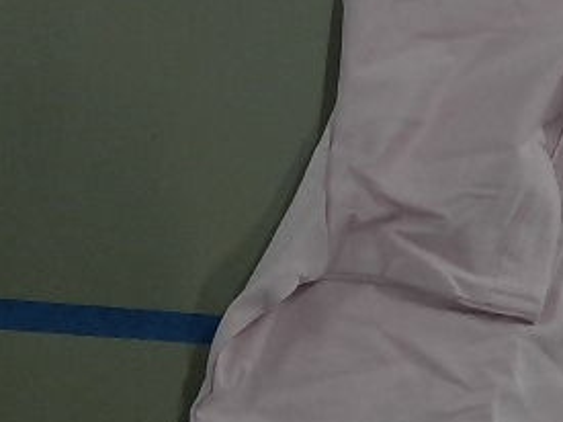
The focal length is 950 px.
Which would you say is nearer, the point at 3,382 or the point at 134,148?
the point at 3,382

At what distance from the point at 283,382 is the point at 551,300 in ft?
0.33

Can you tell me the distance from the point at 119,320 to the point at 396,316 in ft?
0.30

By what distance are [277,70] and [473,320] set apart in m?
0.11

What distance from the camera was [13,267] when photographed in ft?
1.05

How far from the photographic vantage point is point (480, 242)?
0.34m

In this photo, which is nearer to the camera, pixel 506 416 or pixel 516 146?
pixel 506 416

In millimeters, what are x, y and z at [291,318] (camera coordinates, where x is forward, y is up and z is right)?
(323, -36, 4)

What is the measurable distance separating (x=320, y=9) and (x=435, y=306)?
11.9 cm

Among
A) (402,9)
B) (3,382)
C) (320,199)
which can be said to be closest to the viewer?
(3,382)

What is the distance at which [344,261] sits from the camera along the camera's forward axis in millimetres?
329

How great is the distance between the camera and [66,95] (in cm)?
33.8

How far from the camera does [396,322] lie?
327 millimetres

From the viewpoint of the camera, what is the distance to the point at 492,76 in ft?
1.16

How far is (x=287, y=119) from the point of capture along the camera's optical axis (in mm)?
344

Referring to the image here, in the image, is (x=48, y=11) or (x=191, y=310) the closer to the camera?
(x=191, y=310)

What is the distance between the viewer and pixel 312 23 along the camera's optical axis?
35.5 centimetres

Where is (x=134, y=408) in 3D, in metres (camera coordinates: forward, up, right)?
(0.313, -0.064, -0.047)

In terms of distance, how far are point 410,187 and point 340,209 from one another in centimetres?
2.7

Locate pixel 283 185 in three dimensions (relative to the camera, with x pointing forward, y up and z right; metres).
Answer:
(0.337, 0.009, 0.001)

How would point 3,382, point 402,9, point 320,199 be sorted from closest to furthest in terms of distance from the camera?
point 3,382
point 320,199
point 402,9

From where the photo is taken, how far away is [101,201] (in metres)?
0.33

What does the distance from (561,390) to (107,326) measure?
157 mm
